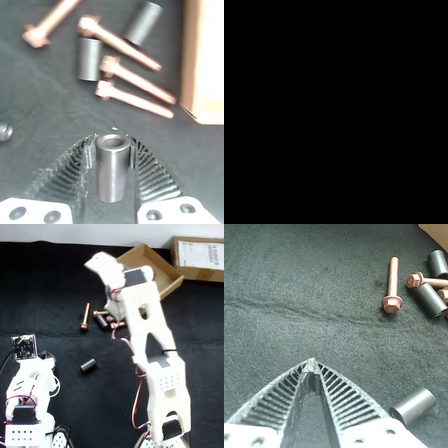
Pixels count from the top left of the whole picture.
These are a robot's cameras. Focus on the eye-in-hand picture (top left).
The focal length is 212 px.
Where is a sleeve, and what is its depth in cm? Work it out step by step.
Location: (112, 168)
Edge pixels: (113, 134), (113, 202)
Size in pixels = 202 - 134 = 68 px
Real size ≈ 4.1 cm
Distance from the camera = focal length × real size / size in pixels = 212 × 4.1 / 68 = 12.8 cm
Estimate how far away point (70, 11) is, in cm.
19.0
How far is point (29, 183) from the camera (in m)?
0.235
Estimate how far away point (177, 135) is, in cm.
22.9
